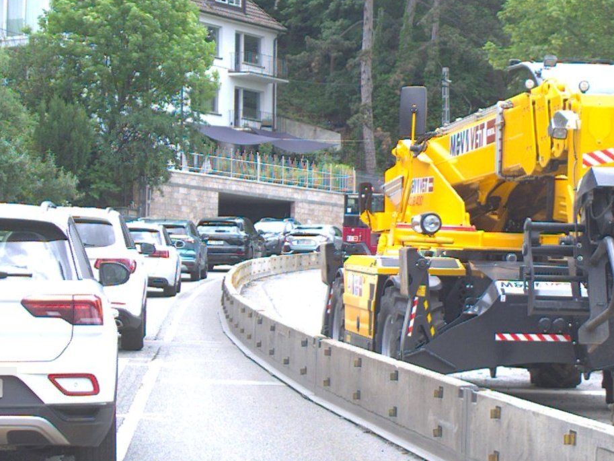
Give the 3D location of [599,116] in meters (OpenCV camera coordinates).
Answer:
(2.16, -0.83, 17.19)

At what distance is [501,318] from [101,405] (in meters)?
7.44

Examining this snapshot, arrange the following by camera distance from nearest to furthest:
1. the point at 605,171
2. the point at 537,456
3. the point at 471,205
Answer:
the point at 537,456 → the point at 605,171 → the point at 471,205

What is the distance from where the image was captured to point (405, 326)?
19.3m

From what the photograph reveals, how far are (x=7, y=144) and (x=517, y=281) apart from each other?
57888 millimetres

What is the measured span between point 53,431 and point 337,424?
5945 mm

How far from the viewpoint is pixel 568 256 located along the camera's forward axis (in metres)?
16.8

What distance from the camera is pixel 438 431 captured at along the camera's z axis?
15254mm

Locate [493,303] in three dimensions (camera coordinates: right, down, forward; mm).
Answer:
(1480, 573, 18395)

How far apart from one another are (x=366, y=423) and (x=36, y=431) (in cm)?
641

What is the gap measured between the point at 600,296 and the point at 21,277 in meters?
6.31

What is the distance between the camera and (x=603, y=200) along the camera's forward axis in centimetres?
1661

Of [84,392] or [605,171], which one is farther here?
[605,171]

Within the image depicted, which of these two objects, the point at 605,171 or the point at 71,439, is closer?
the point at 71,439

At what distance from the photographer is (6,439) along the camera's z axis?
11.2 m

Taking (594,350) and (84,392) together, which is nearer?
(84,392)

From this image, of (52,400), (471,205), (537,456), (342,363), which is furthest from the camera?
(471,205)

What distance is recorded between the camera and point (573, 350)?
719 inches

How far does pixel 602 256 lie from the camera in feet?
55.0

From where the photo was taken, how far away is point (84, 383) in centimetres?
1142

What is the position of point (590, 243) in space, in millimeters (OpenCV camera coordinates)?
(2404, 111, 19697)

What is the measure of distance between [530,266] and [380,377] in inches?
103

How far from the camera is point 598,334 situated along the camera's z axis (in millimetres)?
16342
